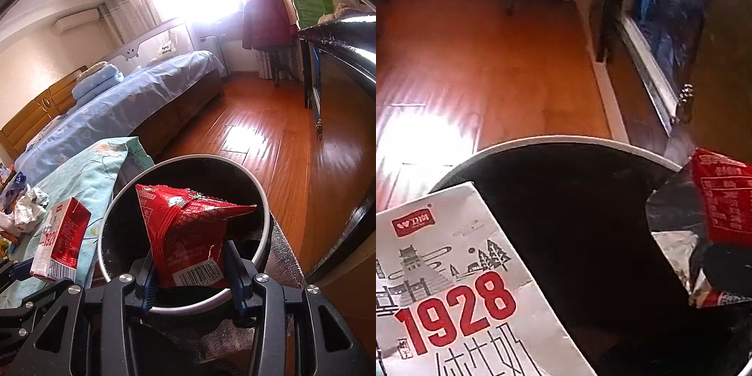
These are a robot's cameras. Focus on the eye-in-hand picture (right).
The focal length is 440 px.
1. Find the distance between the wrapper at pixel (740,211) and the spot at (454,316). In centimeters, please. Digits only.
11.6
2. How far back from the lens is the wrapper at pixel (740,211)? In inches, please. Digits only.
6.5
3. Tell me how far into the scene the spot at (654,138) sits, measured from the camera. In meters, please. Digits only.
0.786
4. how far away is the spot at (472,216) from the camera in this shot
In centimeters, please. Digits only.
13.4
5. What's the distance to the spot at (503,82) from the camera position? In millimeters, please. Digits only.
1415
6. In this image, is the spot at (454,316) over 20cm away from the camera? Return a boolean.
false
